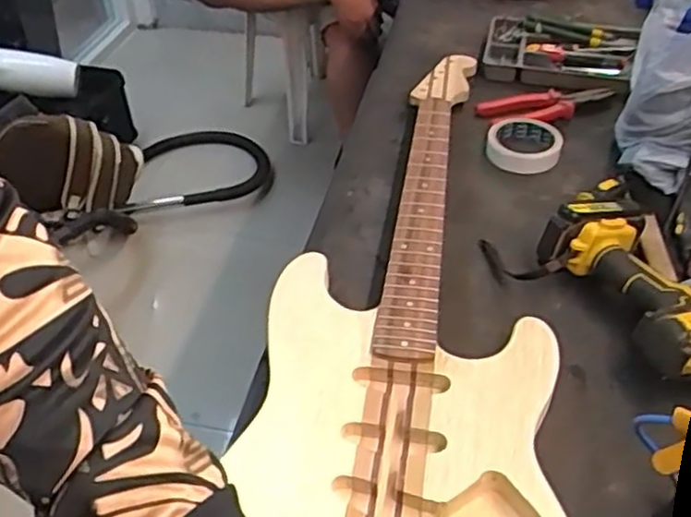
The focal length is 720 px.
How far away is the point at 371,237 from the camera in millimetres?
830

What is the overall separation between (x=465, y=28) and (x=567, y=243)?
62.6cm

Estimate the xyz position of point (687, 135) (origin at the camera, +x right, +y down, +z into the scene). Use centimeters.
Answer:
(38.2, -13.8, 80.8)

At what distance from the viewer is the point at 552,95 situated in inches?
39.98

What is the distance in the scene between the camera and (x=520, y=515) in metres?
0.561

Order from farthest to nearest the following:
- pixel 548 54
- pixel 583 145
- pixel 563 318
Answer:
1. pixel 548 54
2. pixel 583 145
3. pixel 563 318

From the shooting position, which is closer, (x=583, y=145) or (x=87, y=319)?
(x=87, y=319)

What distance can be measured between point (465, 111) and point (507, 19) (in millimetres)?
271

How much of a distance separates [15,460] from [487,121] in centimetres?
81.5

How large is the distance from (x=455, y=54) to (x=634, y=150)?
34.1 cm

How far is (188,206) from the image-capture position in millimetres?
2008

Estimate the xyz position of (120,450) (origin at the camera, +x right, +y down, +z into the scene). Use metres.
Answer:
(-0.098, 0.083, 0.314)

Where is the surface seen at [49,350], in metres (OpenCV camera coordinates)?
(-0.130, 0.040, 0.319)

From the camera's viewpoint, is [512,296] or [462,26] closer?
[512,296]

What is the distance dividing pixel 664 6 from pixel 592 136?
0.732 ft

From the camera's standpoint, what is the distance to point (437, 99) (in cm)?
98.6

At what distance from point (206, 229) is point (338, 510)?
1455 millimetres

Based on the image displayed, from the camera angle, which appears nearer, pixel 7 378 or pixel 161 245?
pixel 7 378

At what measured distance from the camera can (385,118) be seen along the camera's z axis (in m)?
1.046

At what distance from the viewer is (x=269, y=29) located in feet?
8.558

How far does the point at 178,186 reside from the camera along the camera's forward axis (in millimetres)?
2108

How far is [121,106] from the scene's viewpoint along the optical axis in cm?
211.8

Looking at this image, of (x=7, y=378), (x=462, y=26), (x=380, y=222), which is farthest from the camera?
(x=462, y=26)
